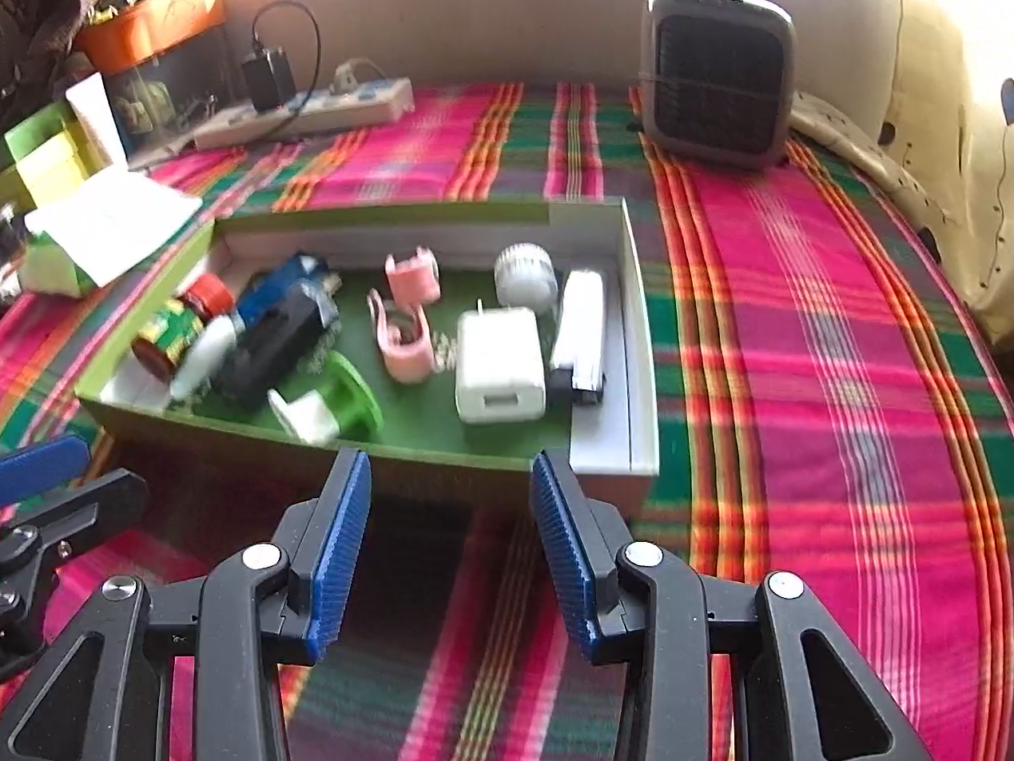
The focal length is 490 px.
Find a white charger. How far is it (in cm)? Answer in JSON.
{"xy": [500, 380], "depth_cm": 17.5}
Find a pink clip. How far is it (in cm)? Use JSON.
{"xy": [416, 279], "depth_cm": 21.2}
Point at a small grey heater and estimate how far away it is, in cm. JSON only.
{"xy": [718, 55], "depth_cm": 26.2}
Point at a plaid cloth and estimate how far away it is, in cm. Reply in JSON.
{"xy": [842, 437], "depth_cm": 15.2}
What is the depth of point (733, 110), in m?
0.281
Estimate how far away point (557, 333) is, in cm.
20.4
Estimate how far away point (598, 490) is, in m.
0.137
